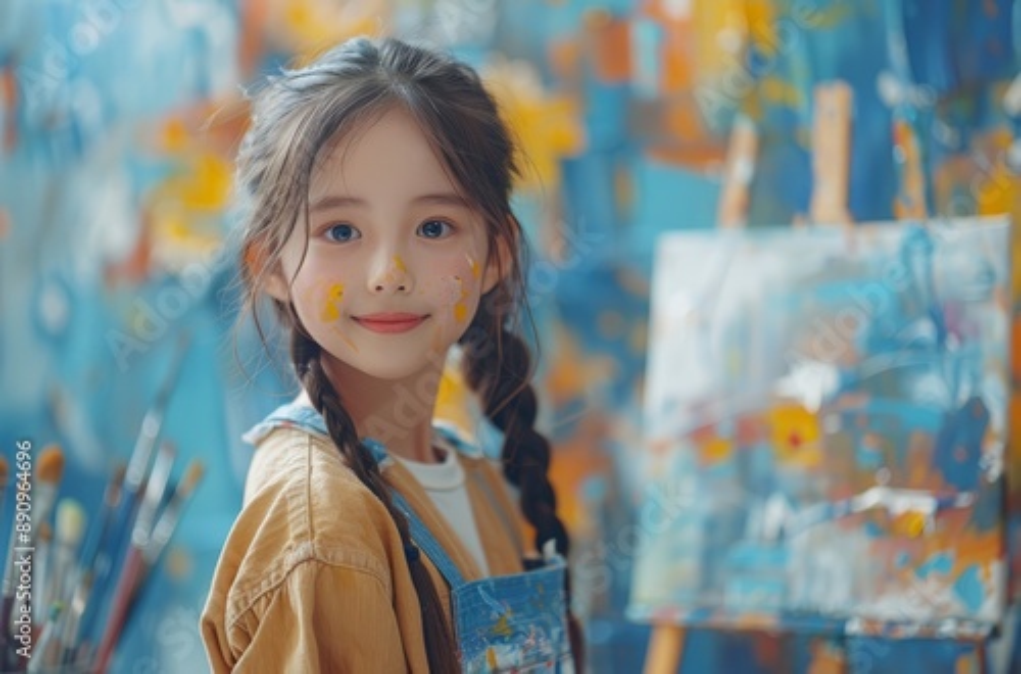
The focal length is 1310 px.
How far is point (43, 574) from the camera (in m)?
1.782
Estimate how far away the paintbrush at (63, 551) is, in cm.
187.0
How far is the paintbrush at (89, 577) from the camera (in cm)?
190.2
